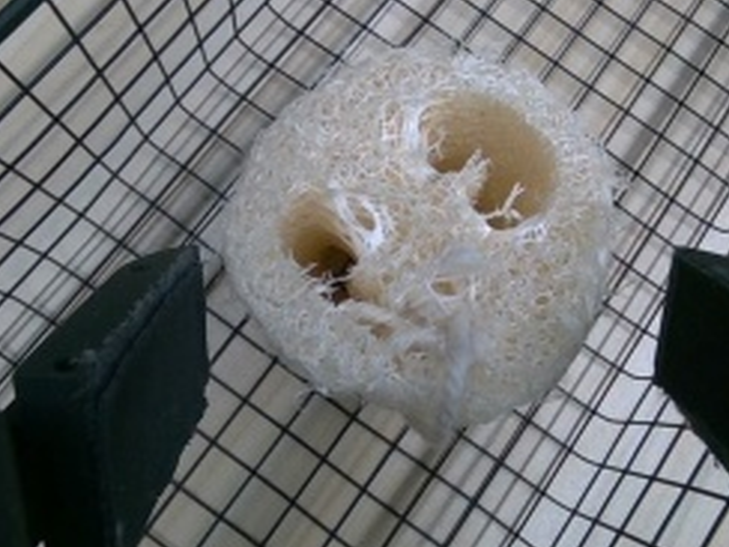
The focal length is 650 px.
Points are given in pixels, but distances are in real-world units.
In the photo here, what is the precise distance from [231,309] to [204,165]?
0.041 m

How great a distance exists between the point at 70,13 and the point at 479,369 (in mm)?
161

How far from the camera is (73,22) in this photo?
7.14 inches

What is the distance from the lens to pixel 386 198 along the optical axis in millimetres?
98

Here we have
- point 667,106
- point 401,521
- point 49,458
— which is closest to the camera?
point 49,458

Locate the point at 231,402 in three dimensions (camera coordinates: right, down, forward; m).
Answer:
(-0.034, 0.033, 0.170)

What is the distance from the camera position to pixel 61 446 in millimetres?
65

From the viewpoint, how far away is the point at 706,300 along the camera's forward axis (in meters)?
0.086

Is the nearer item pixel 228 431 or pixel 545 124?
pixel 545 124

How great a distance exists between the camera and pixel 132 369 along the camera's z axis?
0.236ft

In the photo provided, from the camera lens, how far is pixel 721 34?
0.200m

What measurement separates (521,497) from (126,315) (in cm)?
13.1

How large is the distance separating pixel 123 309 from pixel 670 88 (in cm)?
18.1

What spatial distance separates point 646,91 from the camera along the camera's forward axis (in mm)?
194

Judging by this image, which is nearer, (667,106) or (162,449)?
(162,449)

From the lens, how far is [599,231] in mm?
95

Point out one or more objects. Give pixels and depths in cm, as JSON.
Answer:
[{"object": "loofah sponge", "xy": [422, 231], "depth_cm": 9.6}]

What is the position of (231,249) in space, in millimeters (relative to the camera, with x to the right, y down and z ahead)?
(-20, -4, 97)
